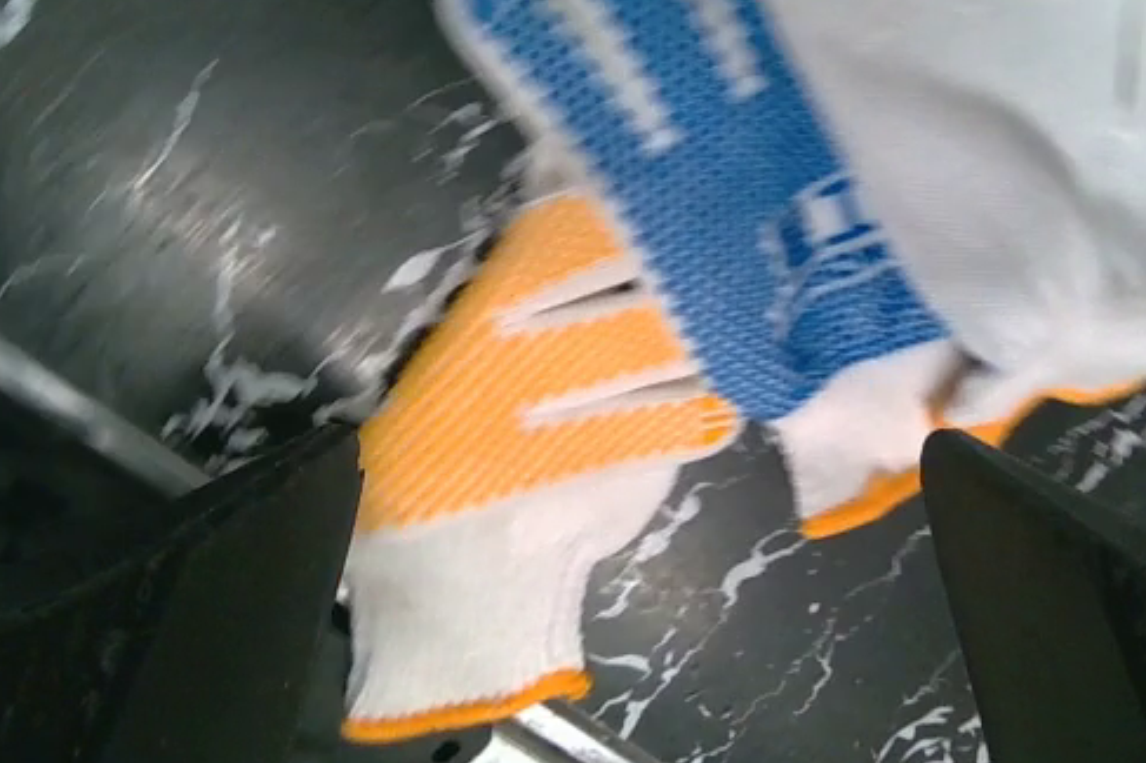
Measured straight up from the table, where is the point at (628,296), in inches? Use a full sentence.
The point at (628,296) is 0.6in above the table.
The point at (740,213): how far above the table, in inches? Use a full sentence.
Relative to the table, the height of the point at (740,213) is 0.7in.
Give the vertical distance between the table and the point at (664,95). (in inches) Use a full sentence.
Measured up from the table, the point at (664,95) is at 0.6in.
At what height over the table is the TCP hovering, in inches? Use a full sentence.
To bring its tips level with the table, the hand must descend 4.6in.
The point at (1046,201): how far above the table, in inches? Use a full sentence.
The point at (1046,201) is 1.2in above the table.
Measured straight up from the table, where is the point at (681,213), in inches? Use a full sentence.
Relative to the table, the height of the point at (681,213) is 0.8in.
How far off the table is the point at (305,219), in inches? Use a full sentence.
Measured up from the table, the point at (305,219) is at 0.0in.
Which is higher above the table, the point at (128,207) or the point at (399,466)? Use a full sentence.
The one that's higher is the point at (399,466).
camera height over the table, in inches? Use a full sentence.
The camera is 9.7in above the table.
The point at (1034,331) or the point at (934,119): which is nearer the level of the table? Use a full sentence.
Of the point at (1034,331) and the point at (934,119), the point at (934,119) is lower.
